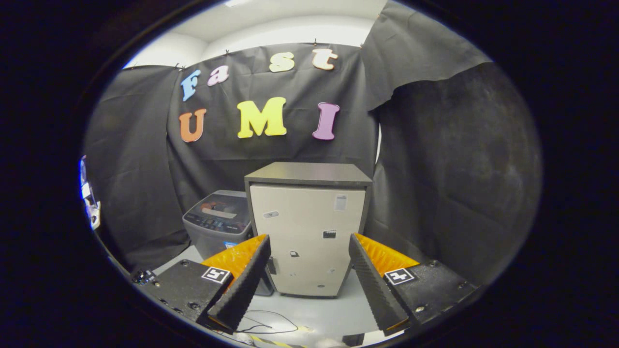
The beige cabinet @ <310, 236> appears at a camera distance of 47 cm.
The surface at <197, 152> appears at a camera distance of 102 cm.
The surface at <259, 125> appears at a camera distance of 98 cm.
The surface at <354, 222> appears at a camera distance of 45 cm.
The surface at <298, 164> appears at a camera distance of 70 cm.
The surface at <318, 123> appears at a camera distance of 99 cm.
